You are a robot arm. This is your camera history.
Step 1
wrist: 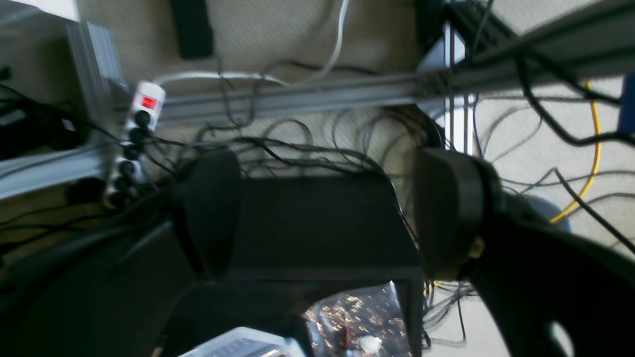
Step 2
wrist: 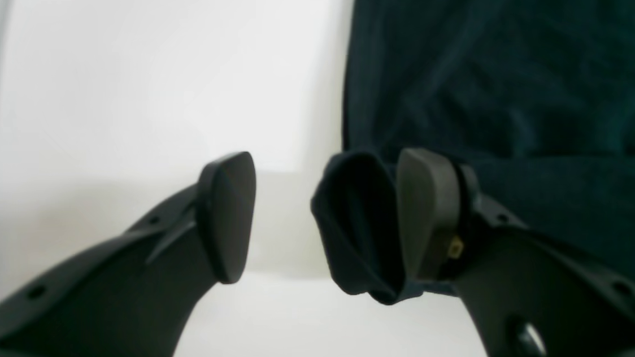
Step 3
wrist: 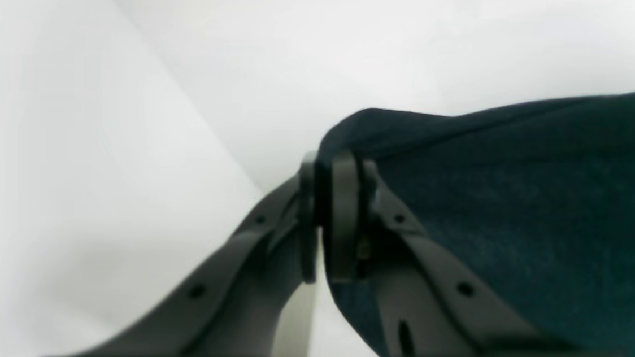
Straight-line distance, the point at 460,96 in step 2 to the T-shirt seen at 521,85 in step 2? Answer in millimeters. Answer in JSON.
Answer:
{"value_mm": 38}
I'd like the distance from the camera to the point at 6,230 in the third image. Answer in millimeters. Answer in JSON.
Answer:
{"value_mm": 307}
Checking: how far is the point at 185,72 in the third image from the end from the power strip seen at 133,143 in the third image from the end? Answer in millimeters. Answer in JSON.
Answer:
{"value_mm": 205}
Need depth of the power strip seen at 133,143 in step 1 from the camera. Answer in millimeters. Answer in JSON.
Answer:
{"value_mm": 722}
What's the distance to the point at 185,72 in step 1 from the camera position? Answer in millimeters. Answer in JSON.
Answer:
{"value_mm": 753}
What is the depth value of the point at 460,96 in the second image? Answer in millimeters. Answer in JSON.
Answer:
{"value_mm": 172}
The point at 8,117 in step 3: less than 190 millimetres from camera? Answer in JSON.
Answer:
{"value": false}
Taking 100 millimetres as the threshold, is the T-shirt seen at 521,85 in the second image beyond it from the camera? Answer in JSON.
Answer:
{"value": true}
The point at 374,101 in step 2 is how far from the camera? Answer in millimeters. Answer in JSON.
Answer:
{"value_mm": 185}
